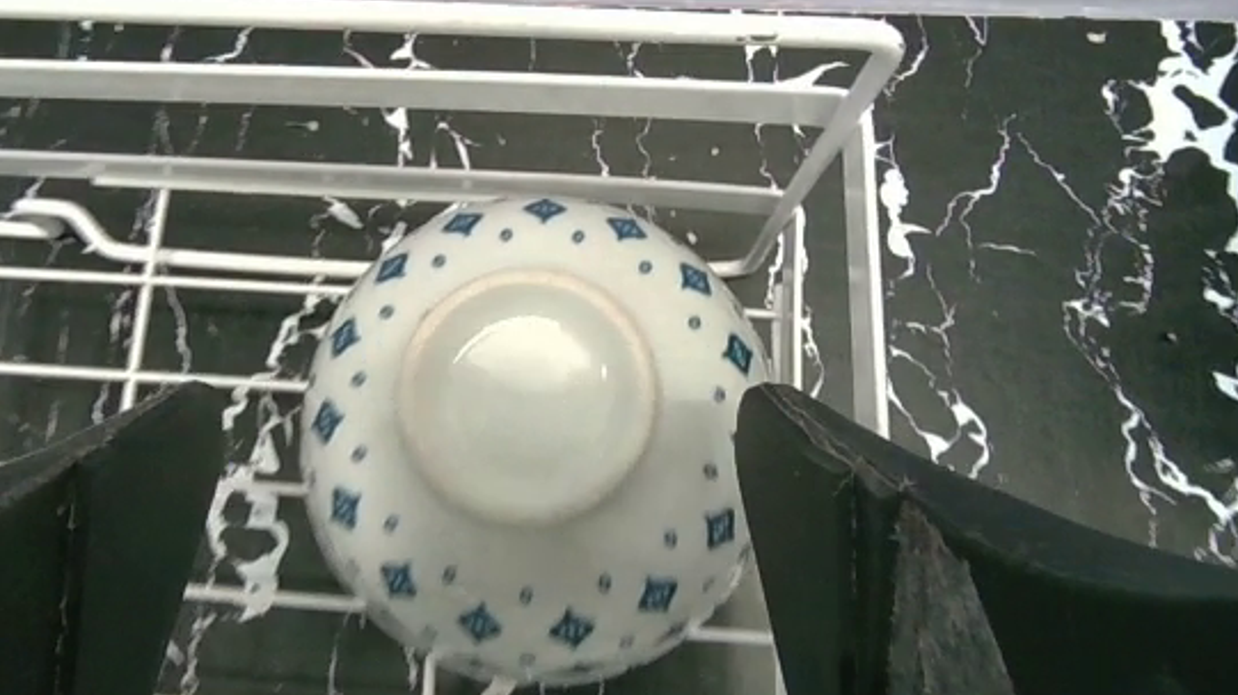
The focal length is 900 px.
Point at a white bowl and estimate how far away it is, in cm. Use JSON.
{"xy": [534, 371], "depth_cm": 16.7}
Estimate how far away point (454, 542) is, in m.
0.17
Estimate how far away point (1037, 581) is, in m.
0.07
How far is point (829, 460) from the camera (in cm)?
10.8
